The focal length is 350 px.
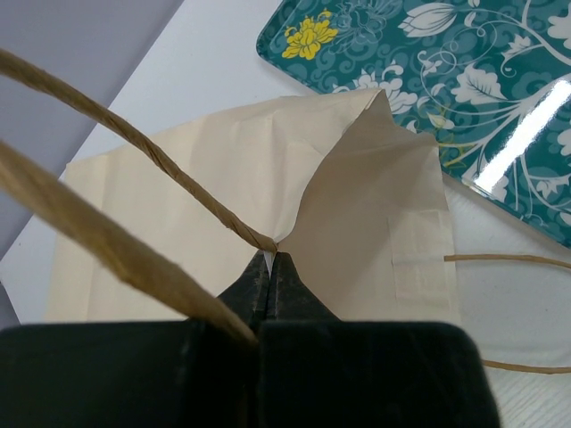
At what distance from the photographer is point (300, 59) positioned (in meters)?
0.378

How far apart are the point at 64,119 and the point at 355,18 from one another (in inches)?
16.18

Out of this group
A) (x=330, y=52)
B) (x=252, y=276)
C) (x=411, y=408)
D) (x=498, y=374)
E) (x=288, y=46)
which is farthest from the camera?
(x=288, y=46)

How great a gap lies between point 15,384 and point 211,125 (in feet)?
1.233

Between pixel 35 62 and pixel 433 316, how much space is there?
0.522 m

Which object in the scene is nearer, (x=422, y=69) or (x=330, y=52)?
(x=422, y=69)

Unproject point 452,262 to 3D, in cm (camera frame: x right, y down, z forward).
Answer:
(13.3, 3.5, 27.9)

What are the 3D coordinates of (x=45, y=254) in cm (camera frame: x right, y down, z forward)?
(-35.7, 5.2, 50.7)

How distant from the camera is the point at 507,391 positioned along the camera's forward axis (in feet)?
0.834

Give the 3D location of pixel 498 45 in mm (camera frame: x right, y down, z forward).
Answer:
(179, -148, 295)

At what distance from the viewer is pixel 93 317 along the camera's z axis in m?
0.421

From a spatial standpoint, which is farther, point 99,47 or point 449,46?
point 99,47

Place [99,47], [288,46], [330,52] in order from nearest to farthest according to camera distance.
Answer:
[330,52], [288,46], [99,47]

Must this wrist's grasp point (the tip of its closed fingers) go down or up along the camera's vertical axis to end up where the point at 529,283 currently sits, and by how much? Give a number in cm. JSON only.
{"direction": "down", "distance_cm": 3.2}

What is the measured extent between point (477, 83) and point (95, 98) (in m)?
0.486

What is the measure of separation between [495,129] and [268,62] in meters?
0.237

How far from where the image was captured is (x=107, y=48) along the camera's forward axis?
46.4cm

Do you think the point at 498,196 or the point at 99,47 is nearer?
the point at 498,196

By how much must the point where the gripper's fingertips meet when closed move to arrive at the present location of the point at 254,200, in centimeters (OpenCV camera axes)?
(-2.2, -3.2, 14.0)

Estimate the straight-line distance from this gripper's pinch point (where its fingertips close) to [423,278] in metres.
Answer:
0.181

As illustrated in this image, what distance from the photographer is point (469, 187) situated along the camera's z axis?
0.284 m

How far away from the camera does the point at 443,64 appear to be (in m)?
0.311

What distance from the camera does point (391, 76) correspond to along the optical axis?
1.084 ft

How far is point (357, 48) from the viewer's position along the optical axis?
1.150 ft

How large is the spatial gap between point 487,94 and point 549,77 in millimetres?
44

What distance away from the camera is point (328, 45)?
1.199 feet

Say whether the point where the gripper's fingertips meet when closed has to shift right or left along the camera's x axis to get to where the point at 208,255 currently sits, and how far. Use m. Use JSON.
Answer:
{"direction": "left", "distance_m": 0.075}
